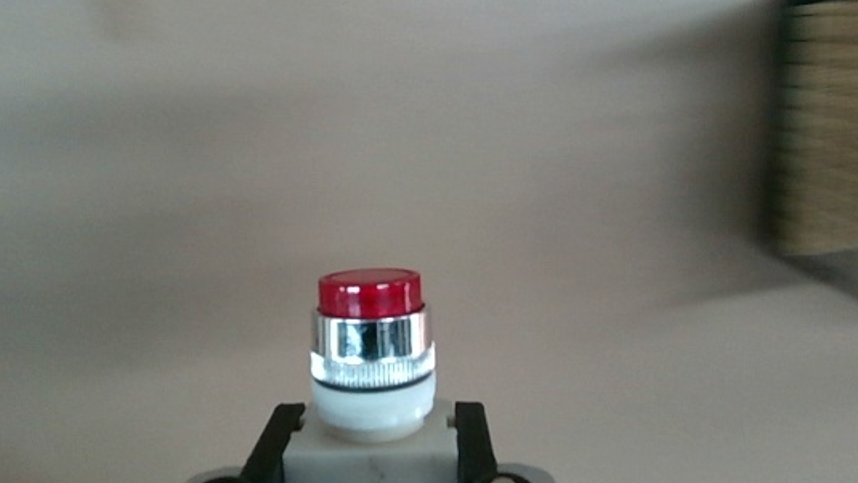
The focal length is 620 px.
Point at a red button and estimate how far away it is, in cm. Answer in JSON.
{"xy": [361, 292], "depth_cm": 13.8}
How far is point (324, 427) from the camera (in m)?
0.145
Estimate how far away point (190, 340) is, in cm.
34.9
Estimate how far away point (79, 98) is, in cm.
30.6
